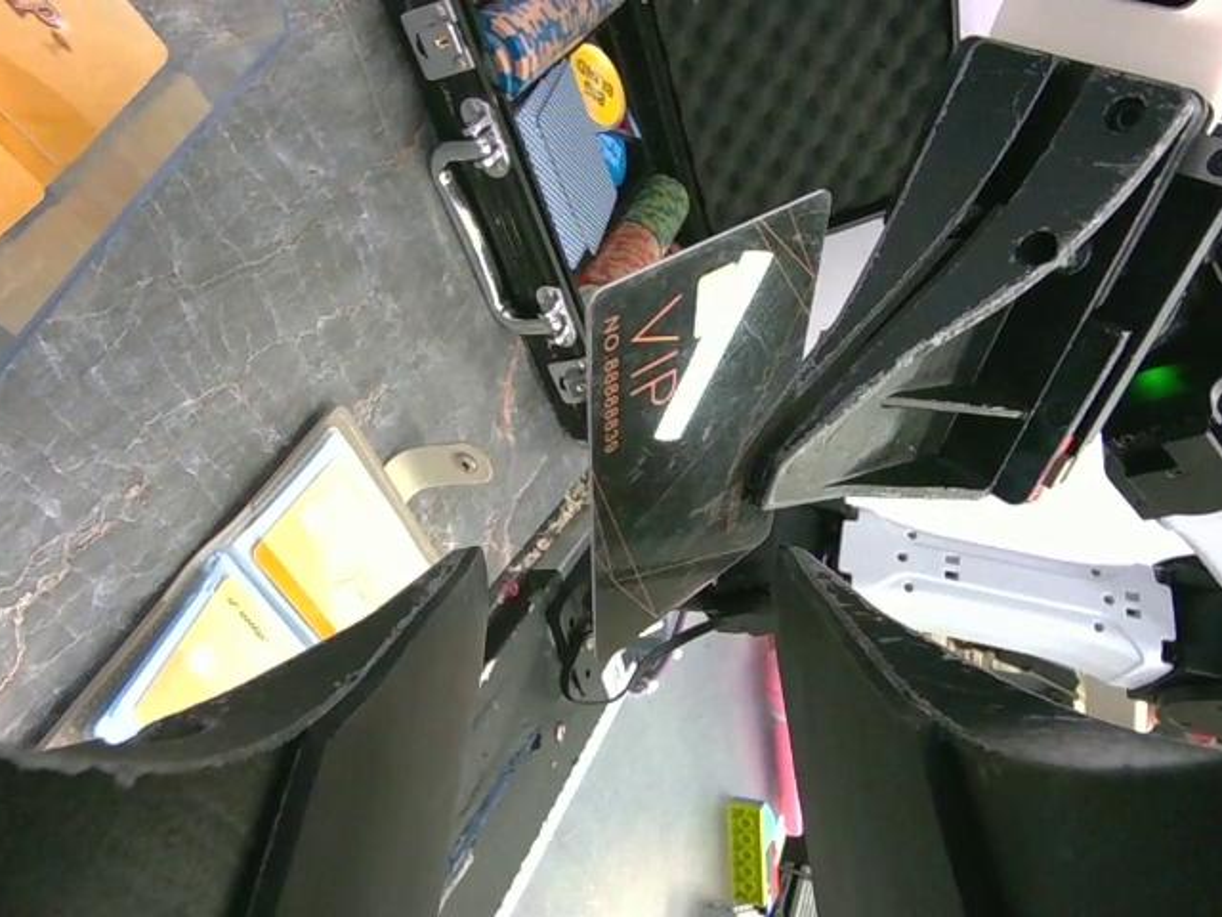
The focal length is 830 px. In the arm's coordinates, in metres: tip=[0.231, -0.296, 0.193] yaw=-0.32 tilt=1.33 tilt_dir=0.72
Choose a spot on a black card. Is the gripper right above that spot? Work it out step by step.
Black card: at (695, 419)
Going straight down, the gripper lands at: (607, 563)
Error right in the picture: about 0.004 m
Error up in the picture: about 0.027 m
Picture right, in the arm's axes = (cos(yaw), sin(yaw)) = (cos(-0.32), sin(-0.32)) = (0.949, -0.315)
Picture up, in the arm's axes = (-sin(yaw), cos(yaw)) = (0.315, 0.949)
Move = error right * picture right + error up * picture up = 0.004 * (0.949, -0.315) + 0.027 * (0.315, 0.949) = (0.012, 0.024) m
Goal = tip + move = (0.231, -0.296) + (0.012, 0.024) = (0.243, -0.272) m
Distance to move = sqrt(0.012^2 + 0.024^2) = 0.027 m
Lined up (within 0.02 m)? 0.027 >= 0.02, so no
